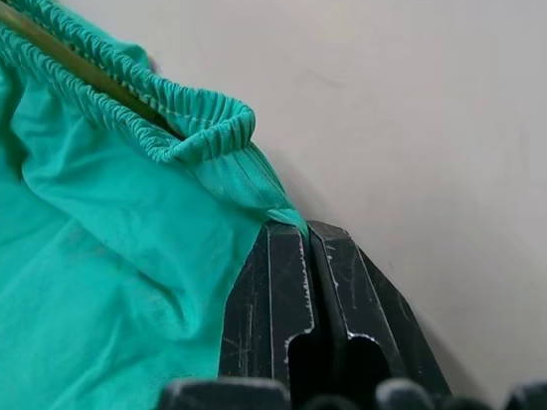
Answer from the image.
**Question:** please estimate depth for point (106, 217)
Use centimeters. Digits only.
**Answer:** 11.9

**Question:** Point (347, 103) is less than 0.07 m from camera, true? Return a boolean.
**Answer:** False

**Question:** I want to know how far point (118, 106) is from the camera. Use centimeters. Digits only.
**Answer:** 10.4

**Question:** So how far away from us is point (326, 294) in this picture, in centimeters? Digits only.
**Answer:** 6.5

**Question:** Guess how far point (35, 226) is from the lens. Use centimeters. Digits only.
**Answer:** 13.7

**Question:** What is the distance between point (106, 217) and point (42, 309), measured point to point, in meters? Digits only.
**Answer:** 0.038

